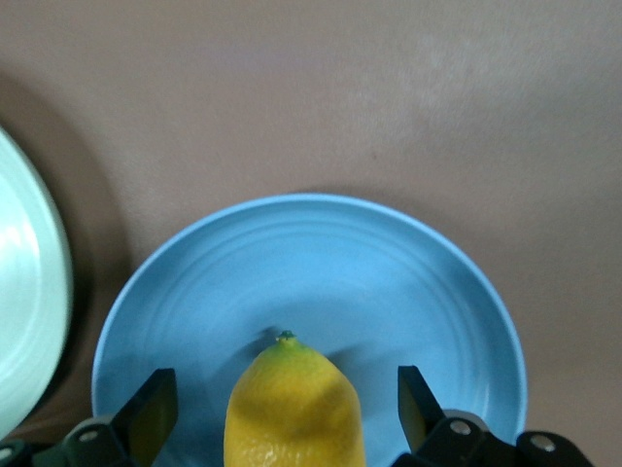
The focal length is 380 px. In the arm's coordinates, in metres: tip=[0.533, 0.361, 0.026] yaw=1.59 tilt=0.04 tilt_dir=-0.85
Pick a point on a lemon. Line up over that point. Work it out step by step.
Lemon: pixel (291, 408)
Spot straight below the gripper: (288, 372)
Gap right in the image ≈ 0.003 m
Gap up in the image ≈ -0.002 m
Image right, in the arm's axes = (cos(yaw), sin(yaw)) = (cos(1.59), sin(1.59)) = (-0.019, 1.000)
Image up, in the arm's axes = (-sin(yaw), cos(yaw)) = (-1.000, -0.019)
Move = gap right × image right + gap up × image up = 0.003 × (-0.019, 1.000) + (-0.002) × (-1.000, -0.019) = (0.002, 0.003) m
Target = tip + move = (0.533, 0.361) + (0.002, 0.003) = (0.535, 0.364) m
Length of the move = √(0.002² + 0.003²) = 0.004 m
Lined up to begin with (within 0.02 m)? 0.004 < 0.02, so yes
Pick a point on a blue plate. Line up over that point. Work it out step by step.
Blue plate: pixel (311, 263)
Spot straight below the gripper: (288, 372)
Gap right in the image ≈ 0.011 m
Gap up in the image ≈ 0.045 m
Image right, in the arm's axes = (cos(yaw), sin(yaw)) = (cos(1.59), sin(1.59)) = (-0.019, 1.000)
Image up, in the arm's axes = (-sin(yaw), cos(yaw)) = (-1.000, -0.019)
Move = gap right × image right + gap up × image up = 0.011 × (-0.019, 1.000) + 0.045 × (-1.000, -0.019) = (-0.045, 0.010) m
Target = tip + move = (0.533, 0.361) + (-0.045, 0.010) = (0.488, 0.371) m
Length of the move = √((-0.045)² + 0.010²) = 0.046 m
Lined up to begin with (within 0.02 m)? 0.046 ≥ 0.02, so no
